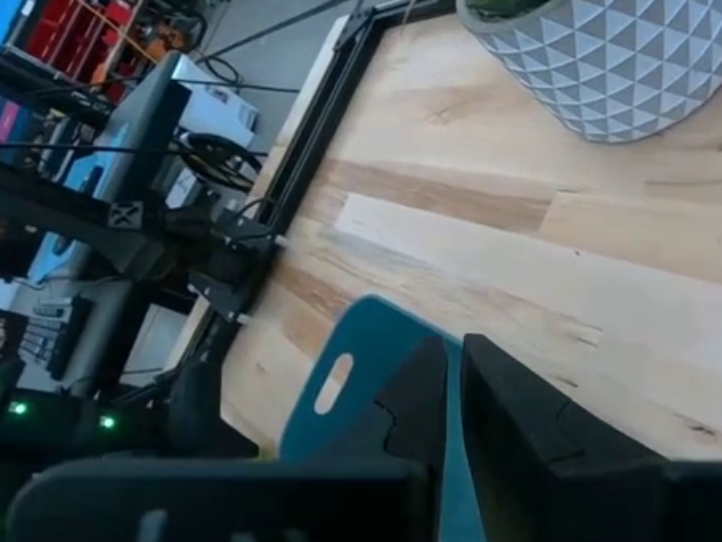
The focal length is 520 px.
the spot at pixel (619, 86) distance from viewpoint = 28.7 centimeters
farther item, the spot at pixel (289, 381) vs the spot at pixel (128, 126) = The spot at pixel (128, 126)
the spot at pixel (265, 216) camera range = 70.9 centimeters
distance between the spot at pixel (550, 51) and the spot at pixel (204, 434) = 35.5 centimeters
